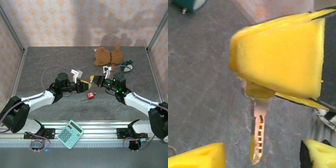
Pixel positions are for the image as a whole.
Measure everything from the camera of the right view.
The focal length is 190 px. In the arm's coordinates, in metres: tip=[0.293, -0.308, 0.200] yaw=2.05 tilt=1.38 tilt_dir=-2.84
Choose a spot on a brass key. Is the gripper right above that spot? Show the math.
Brass key: at (259, 130)
Spot straight below the gripper: (263, 150)
Gap right in the picture ≈ -0.008 m
Gap up in the picture ≈ 0.005 m
Picture right, in the arm's axes = (cos(yaw), sin(yaw)) = (cos(2.05), sin(2.05)) = (-0.461, 0.887)
Picture up, in the arm's axes = (-sin(yaw), cos(yaw)) = (-0.887, -0.461)
Move = gap right · picture right + gap up · picture up = -0.008 · (-0.461, 0.887) + 0.005 · (-0.887, -0.461) = (-0.001, -0.009) m
New position = tip + move = (0.293, -0.308) + (-0.001, -0.009) = (0.292, -0.317) m
Length of the move = √((-0.001)² + (-0.009)²) = 0.009 m
Lined up (within 0.02 m)? 0.009 < 0.02, so yes
